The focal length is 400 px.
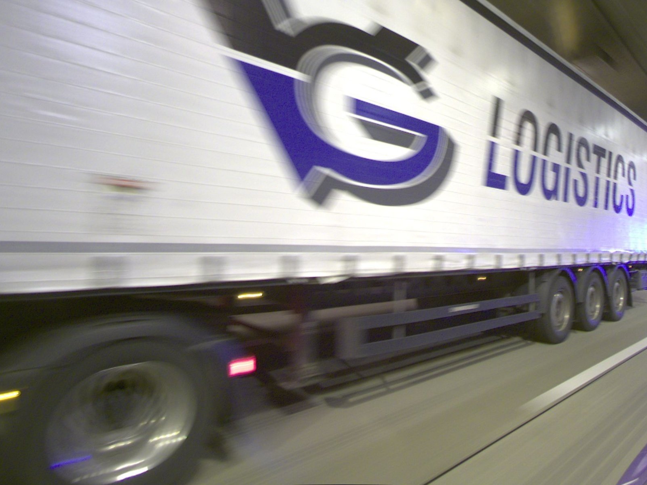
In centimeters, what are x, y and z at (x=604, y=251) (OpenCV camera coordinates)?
(466, 14, 643)

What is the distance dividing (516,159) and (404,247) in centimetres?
235

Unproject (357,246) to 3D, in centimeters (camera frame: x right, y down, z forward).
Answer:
(26, 3, 302)

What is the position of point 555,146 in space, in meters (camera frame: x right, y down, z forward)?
(3.12, -1.24, 5.23)

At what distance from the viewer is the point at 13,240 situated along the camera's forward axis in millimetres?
1806

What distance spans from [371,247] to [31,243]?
6.93ft

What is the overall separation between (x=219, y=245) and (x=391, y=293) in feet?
16.1

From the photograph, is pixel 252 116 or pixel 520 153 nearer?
pixel 252 116

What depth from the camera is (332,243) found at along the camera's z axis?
286cm

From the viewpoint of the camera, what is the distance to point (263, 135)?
105 inches

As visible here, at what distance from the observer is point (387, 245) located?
3.24m

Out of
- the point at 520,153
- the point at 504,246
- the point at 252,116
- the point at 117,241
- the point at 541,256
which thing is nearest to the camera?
the point at 117,241

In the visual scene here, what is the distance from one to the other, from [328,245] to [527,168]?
3.33 metres

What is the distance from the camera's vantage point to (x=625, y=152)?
700 centimetres

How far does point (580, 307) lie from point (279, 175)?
5706mm

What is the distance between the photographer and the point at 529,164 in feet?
16.1

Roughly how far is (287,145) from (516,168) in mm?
3202

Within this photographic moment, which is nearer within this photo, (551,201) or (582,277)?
(551,201)

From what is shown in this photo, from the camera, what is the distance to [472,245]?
4.06 meters

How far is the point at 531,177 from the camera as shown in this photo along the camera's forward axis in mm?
4923

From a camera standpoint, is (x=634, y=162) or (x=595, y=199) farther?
(x=634, y=162)

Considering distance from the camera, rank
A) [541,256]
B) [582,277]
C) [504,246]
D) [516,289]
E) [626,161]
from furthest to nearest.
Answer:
[626,161], [582,277], [516,289], [541,256], [504,246]

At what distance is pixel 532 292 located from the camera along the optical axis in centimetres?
563
